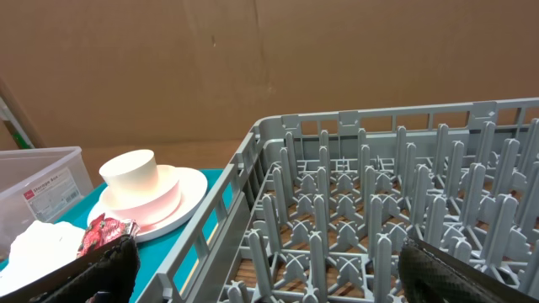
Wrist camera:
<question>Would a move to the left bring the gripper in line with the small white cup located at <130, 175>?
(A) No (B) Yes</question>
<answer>B</answer>
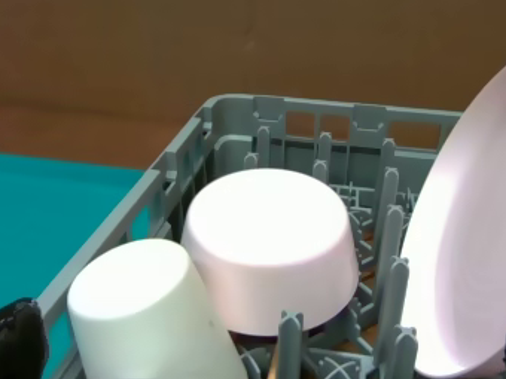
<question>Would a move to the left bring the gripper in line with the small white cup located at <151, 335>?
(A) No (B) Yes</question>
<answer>B</answer>
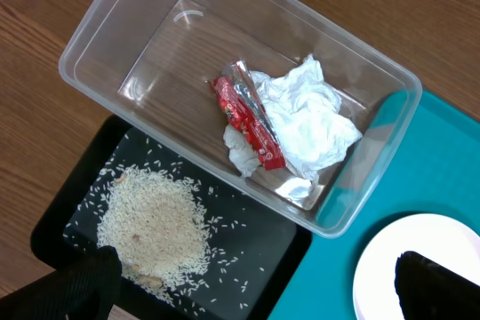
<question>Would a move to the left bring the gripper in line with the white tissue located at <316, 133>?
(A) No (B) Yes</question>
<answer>A</answer>
